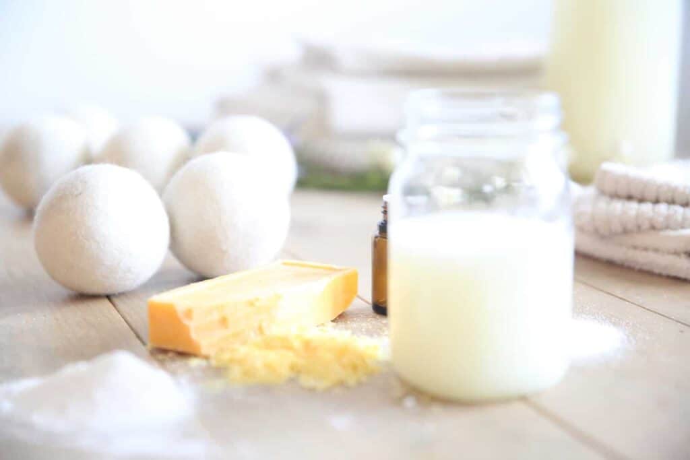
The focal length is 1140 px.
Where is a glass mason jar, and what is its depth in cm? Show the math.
Pixel: (482, 247)
Endpoints: (479, 399), (482, 95)
Apparent span = √((482 − 479)² + (399 − 95)²) = 304 px
True span ≈ 12.7 cm
Depth = focal length × true span / apparent span = 1140 × 12.7 / 304 = 47.6 cm
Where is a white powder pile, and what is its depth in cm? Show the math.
Pixel: (595, 339)
Endpoints: (570, 339), (628, 341)
Apparent span = √((628 − 570)² + (341 − 339)²) = 58 px
True span ≈ 2.7 cm
Depth = focal length × true span / apparent span = 1140 × 2.7 / 58 = 53.1 cm
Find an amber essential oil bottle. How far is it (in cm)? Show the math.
Pixel: (379, 264)
Endpoints: (378, 312), (385, 195)
Apparent span = √((385 − 378)² + (312 − 195)²) = 117 px
True span ≈ 5.9 cm
Depth = focal length × true span / apparent span = 1140 × 5.9 / 117 = 57.5 cm
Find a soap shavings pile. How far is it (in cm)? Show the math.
Pixel: (302, 358)
Endpoints: (210, 360), (384, 355)
Apparent span = √((384 − 210)² + (360 − 355)²) = 174 px
True span ≈ 7.8 cm
Depth = focal length × true span / apparent span = 1140 × 7.8 / 174 = 51.1 cm
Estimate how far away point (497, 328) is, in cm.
46.7
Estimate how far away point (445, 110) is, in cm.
47.9
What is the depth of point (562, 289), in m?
0.481
